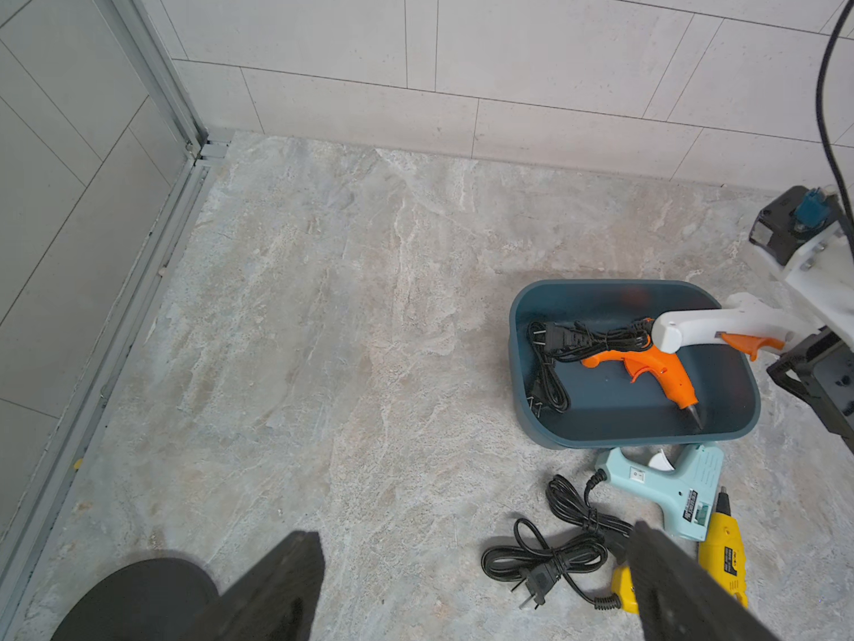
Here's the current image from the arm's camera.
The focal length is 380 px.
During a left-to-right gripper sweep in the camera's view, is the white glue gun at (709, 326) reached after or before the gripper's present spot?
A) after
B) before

A)

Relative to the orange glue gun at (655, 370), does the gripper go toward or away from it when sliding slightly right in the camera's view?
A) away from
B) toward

B)

